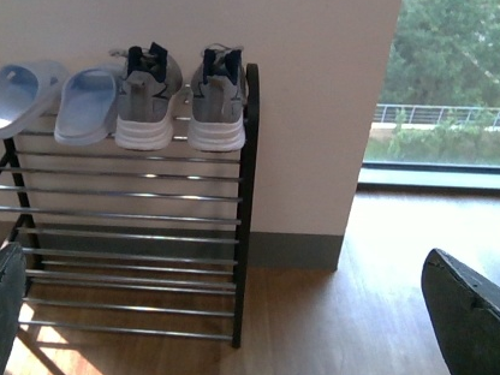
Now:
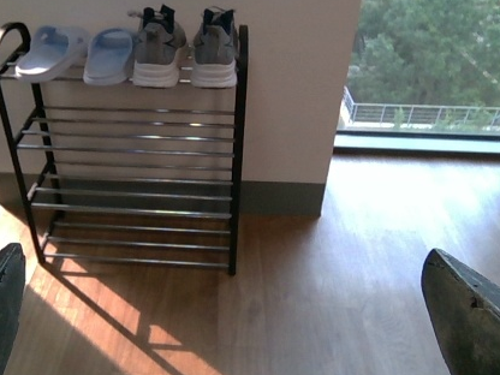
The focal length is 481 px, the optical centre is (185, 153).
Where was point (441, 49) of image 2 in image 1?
[442, 49]
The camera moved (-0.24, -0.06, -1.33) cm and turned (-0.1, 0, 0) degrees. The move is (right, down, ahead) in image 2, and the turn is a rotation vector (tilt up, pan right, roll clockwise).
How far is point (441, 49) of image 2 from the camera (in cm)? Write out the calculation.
Match in image 1: (442, 49)
Lens distortion: small
Without the rotation = (442, 49) rotated by (0.1, 0, 0) degrees = (442, 48)
Shift in x = 442 − 441 = 1 px, too small to triangulate
Depth ≈ 142.5 cm
